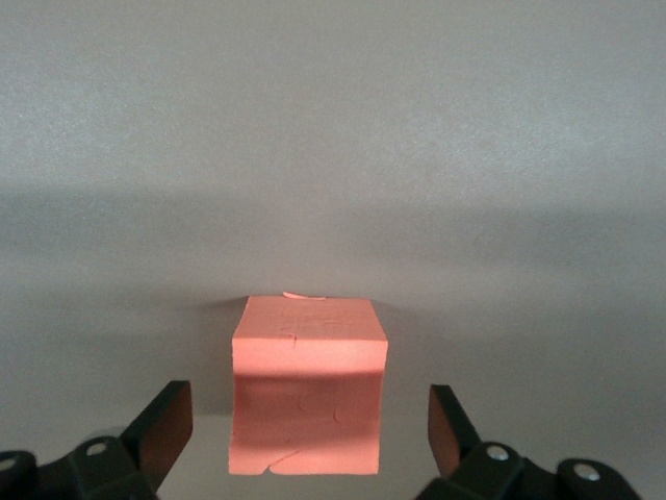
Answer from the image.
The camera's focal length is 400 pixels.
Give the up/down error between the gripper's forward axis and the pinkish-red block at (308, 354), measured in the wrist camera view.
It's 25 mm up.
